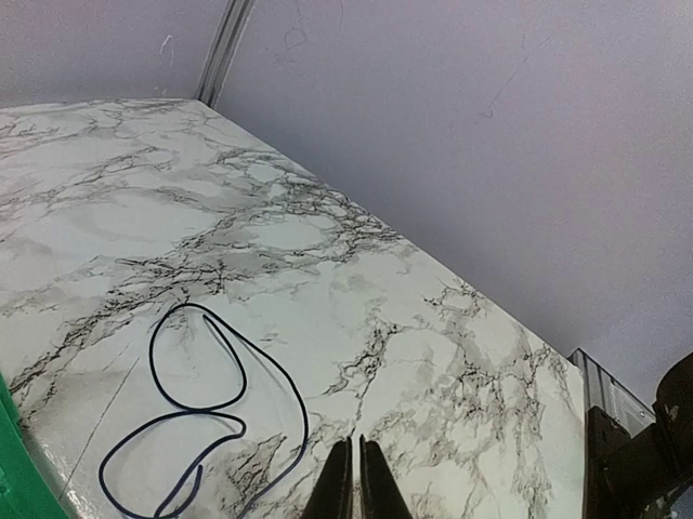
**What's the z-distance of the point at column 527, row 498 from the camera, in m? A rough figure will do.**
0.19

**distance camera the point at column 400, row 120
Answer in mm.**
449

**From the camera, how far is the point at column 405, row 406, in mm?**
223

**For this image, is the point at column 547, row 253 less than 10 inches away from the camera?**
No

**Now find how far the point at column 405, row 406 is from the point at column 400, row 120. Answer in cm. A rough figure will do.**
36

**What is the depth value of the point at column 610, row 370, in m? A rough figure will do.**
0.40

